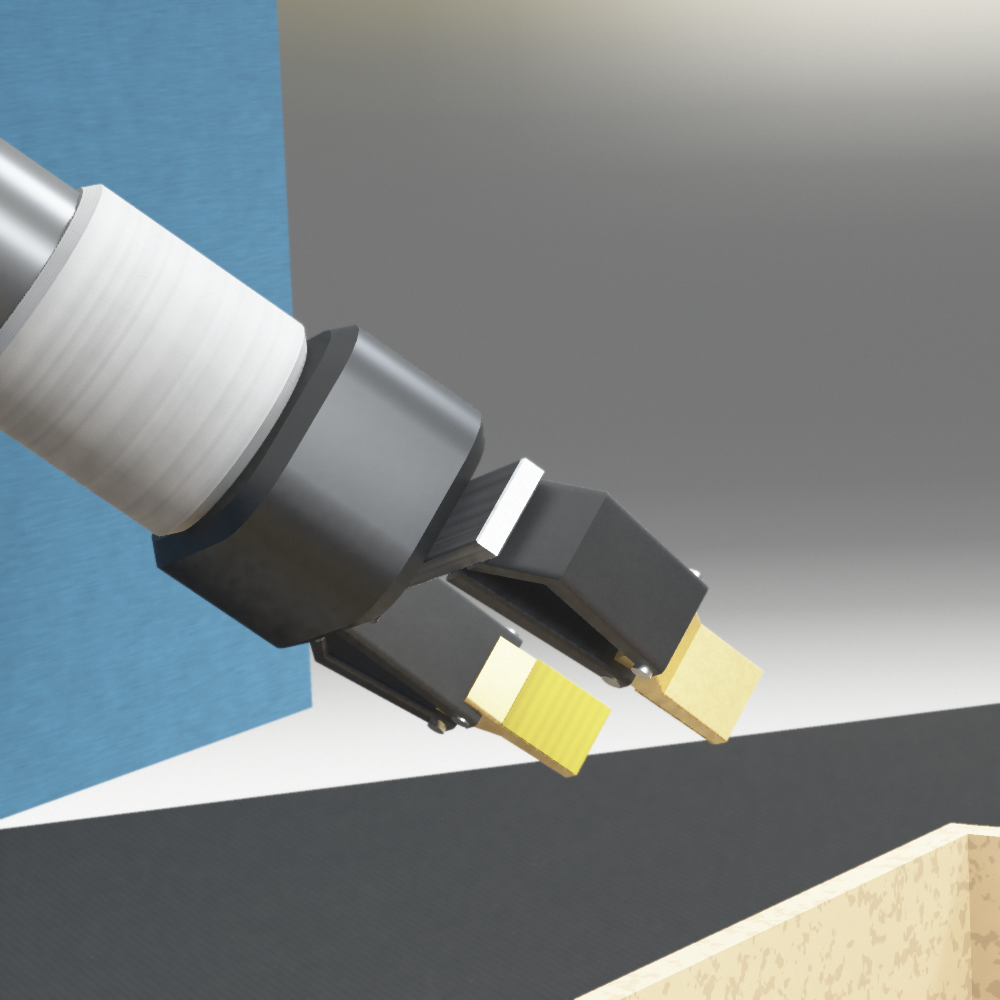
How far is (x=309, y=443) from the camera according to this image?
83.0cm

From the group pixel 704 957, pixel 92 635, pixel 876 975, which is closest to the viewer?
pixel 704 957

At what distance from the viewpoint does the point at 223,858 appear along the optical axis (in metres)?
5.10

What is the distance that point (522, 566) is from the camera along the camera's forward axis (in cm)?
81.7

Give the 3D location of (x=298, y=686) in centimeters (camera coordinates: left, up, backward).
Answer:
(31.1, -28.8, -607.8)

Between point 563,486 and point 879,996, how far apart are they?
0.13 m

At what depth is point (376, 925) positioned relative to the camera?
4709mm

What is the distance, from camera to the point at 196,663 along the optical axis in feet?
19.09

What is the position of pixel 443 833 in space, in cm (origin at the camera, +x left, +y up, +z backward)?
(7.5, -44.0, -519.1)

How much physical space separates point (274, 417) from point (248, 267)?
5100 mm

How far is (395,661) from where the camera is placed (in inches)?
35.76

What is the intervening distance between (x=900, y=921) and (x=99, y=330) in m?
0.21

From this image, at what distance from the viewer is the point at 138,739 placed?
568.9cm

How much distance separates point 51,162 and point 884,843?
4.921 feet

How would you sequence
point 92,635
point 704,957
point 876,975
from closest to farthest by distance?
1. point 704,957
2. point 876,975
3. point 92,635

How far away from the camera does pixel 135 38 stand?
563.4cm

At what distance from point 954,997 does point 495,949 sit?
3.72 metres

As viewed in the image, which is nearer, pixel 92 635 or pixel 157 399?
pixel 157 399

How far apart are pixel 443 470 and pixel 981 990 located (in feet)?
0.57

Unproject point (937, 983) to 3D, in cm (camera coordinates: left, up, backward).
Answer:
(-9.7, -10.7, -87.0)

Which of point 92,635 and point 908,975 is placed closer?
point 908,975

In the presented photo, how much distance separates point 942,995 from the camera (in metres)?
0.87

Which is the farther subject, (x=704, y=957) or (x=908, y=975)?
(x=908, y=975)
